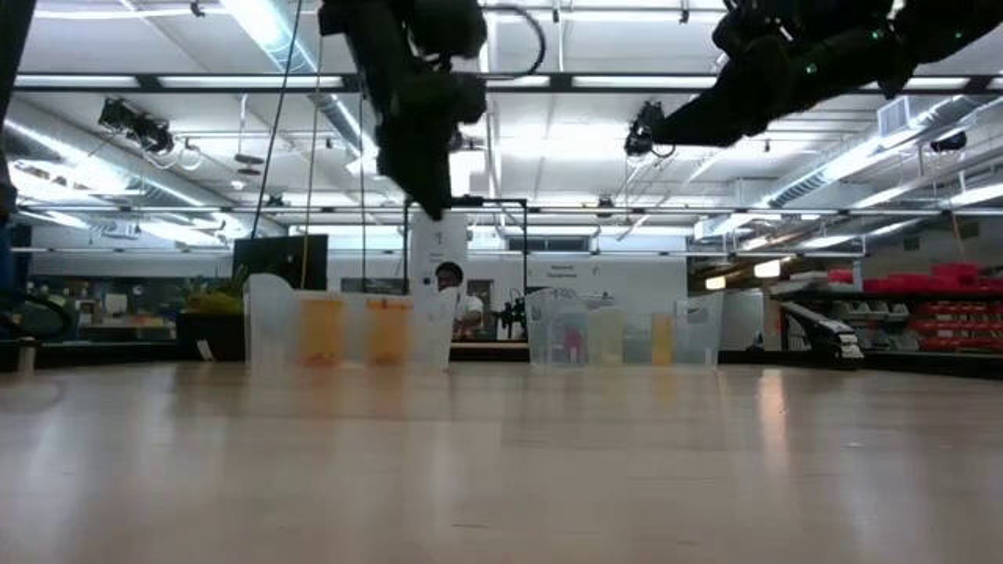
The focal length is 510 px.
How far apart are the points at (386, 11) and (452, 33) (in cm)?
6.4
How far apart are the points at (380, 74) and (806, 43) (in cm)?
38.4
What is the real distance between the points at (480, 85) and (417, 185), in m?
0.115
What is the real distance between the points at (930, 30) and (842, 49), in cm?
6.4
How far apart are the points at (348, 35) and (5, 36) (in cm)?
26.0
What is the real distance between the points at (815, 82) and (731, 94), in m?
0.077
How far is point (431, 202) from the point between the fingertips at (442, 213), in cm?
3.0
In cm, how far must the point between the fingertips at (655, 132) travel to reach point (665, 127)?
3.1
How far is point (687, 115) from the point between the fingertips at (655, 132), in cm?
4.3
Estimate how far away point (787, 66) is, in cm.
39.8
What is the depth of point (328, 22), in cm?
47.5
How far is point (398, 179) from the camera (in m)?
0.511
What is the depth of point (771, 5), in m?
0.443
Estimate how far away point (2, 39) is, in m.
0.397
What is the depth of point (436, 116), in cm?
44.0
